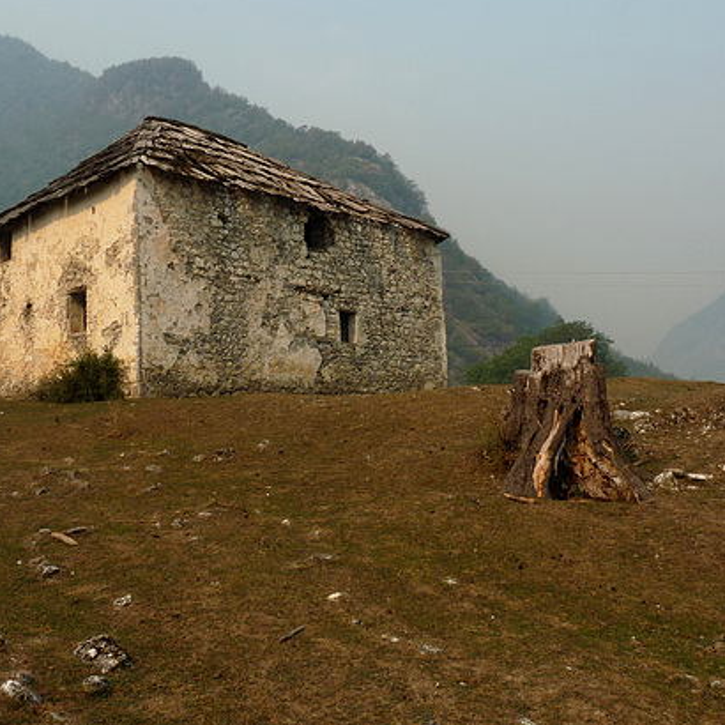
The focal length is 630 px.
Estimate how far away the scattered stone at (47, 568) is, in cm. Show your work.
Edge pixels: (31, 559), (55, 575)
Actual size ≈ 20.1 cm
Apparent size = √((55 − 31)² + (575 − 559)²) = 29 px
Depth = focal length × actual size / apparent size = 630 × 20.1 / 29 = 436.7 cm
